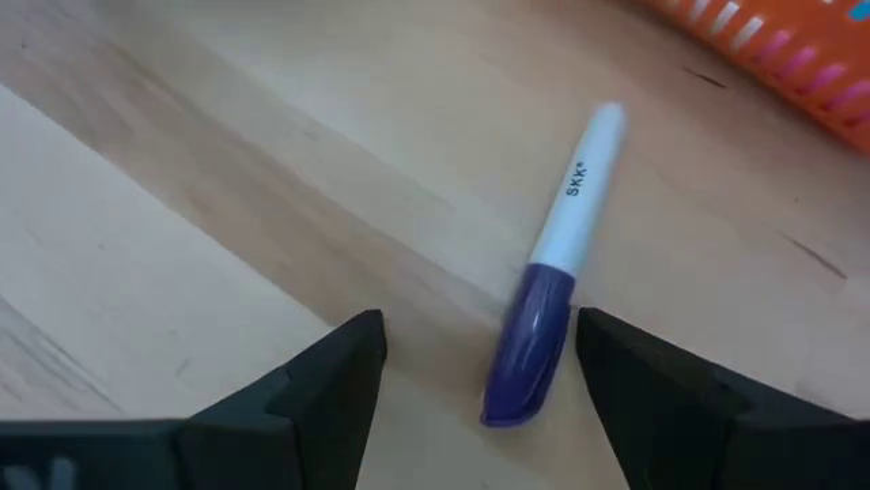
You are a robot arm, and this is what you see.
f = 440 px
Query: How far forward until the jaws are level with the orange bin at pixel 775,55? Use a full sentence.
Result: The forward distance from the fingertips along the approach axis to the orange bin at pixel 775,55 is 2.6 centimetres.
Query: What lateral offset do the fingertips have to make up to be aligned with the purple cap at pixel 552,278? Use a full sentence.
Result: The left/right displacement of the purple cap at pixel 552,278 relative to the tool tip is 1.5 centimetres right.
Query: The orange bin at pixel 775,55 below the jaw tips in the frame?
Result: No.
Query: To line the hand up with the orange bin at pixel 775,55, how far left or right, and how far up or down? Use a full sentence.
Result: Relative to where the gripper currently aims, the orange bin at pixel 775,55 lies 7.5 centimetres right and 6.2 centimetres up.
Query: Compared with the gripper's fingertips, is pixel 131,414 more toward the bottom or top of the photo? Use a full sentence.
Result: Pixel 131,414 is nearer the bottom of the photo than the gripper's fingertips.
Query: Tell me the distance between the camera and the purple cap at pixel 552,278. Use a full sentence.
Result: Along the camera's viewing axis, the purple cap at pixel 552,278 is 9.9 centimetres out.
